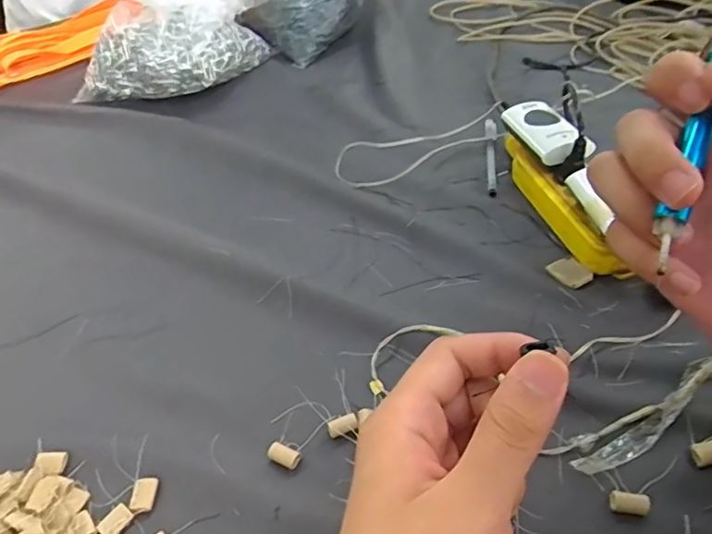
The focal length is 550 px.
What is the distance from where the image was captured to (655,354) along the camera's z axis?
1.376ft

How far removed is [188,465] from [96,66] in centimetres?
58.6

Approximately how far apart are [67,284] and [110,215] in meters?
0.09

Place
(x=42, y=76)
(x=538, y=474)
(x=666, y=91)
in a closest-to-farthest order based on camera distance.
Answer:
(x=666, y=91), (x=538, y=474), (x=42, y=76)

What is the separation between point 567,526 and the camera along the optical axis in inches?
13.20

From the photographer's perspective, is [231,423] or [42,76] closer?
[231,423]

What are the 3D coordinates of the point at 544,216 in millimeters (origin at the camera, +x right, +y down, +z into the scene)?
(180, -48, 529)

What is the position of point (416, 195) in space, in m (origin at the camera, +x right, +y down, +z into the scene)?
(0.064, -0.075, 0.582)

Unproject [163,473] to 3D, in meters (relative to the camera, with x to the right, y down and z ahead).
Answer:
(-0.130, 0.139, 0.373)

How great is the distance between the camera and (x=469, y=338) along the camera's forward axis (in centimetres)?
20.1

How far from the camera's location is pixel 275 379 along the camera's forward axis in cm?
42.7

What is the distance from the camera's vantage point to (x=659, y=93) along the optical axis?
0.698 feet

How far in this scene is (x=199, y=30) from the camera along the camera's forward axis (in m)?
0.71

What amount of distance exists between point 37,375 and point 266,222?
0.777 feet

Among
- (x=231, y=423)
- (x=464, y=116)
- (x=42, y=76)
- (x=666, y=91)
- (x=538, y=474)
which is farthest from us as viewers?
(x=42, y=76)

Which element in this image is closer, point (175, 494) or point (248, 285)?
point (175, 494)

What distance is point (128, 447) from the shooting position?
0.39 meters

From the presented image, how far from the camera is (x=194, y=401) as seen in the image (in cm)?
41.3

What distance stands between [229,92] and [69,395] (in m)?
0.46

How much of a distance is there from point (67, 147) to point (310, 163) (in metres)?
0.29

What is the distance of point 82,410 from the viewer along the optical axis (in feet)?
1.35

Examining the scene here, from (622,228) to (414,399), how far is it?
107 mm
